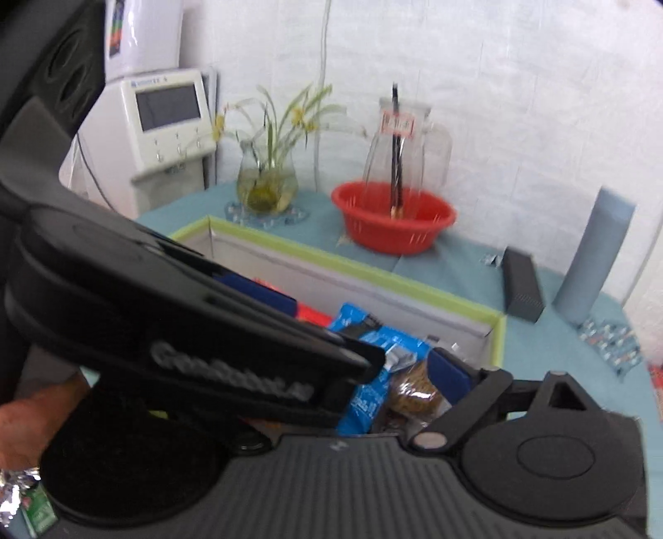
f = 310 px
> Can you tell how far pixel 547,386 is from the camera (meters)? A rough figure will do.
0.08 m.
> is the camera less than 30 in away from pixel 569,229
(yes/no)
Yes.
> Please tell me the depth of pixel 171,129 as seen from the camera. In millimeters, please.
539 mm.
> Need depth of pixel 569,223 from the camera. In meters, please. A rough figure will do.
0.41 m.
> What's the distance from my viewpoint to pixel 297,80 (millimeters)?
515 mm.
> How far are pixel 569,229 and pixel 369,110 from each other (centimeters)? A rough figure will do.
40 cm.
